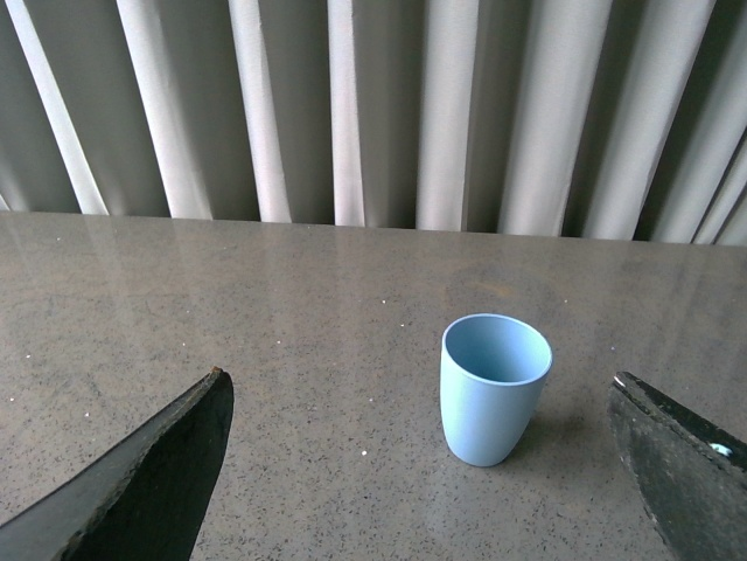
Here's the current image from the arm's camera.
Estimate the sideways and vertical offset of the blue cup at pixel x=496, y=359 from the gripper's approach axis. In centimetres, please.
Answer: right by 9.2 centimetres; down by 17.1 centimetres
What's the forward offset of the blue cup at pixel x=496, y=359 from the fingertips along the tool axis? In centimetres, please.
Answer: approx. 22.1 centimetres
